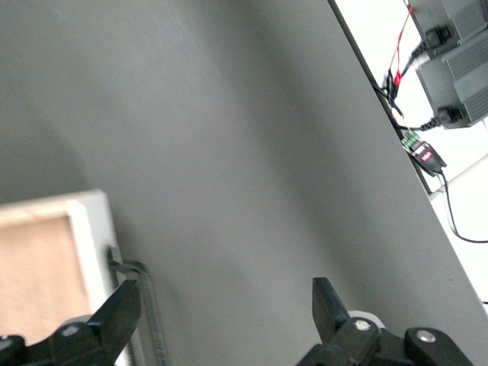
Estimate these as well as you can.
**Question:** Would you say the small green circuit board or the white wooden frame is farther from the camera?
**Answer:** the small green circuit board

